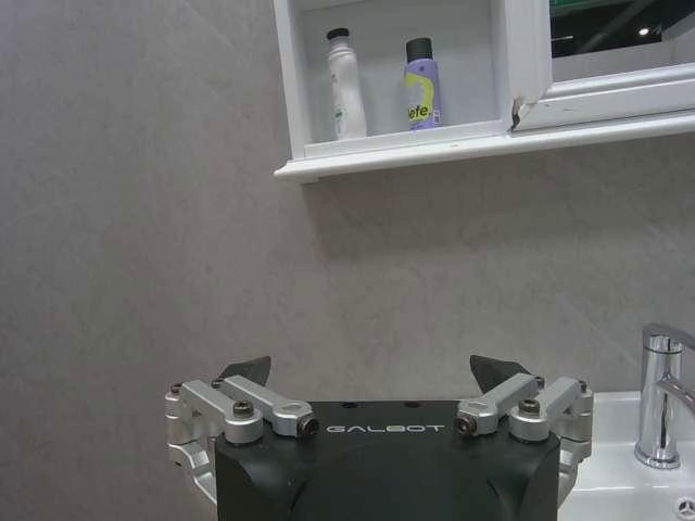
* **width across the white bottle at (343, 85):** 4 centimeters
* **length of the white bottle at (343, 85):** 13 centimeters
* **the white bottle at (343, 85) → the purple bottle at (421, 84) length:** 10 centimeters
